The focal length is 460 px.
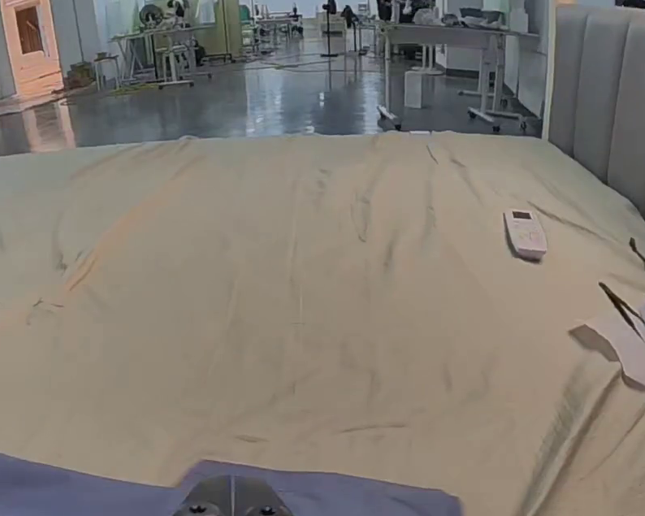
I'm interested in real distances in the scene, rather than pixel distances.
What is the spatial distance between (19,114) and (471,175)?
236.19 inches

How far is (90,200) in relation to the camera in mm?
776

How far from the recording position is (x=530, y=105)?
3.736 meters

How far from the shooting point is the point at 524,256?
59.6 centimetres

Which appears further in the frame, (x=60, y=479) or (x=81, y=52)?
(x=81, y=52)

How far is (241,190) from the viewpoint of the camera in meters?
0.794

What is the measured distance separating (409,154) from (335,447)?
2.480 ft

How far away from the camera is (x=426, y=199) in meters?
0.758

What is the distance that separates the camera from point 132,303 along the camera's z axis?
1.629 feet

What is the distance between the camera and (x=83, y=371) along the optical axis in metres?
0.394

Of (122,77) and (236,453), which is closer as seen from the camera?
(236,453)

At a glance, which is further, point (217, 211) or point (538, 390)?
point (217, 211)

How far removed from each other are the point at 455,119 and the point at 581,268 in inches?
126.38

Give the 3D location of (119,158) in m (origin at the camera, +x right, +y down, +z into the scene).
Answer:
(-0.477, -0.246, 1.012)

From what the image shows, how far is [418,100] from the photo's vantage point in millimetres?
3749

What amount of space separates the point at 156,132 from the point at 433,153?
2.948 metres

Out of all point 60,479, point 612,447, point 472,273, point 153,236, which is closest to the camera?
point 60,479

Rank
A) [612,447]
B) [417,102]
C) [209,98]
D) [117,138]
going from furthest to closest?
[209,98] > [417,102] > [117,138] > [612,447]

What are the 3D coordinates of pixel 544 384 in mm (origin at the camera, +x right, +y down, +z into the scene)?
(212, 113, 396)

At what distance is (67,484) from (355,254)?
16.94 inches

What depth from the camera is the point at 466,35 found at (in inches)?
118.98

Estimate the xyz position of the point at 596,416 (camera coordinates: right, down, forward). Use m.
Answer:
(0.252, 0.134, 0.358)

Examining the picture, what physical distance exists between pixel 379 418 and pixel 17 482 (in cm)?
29.2
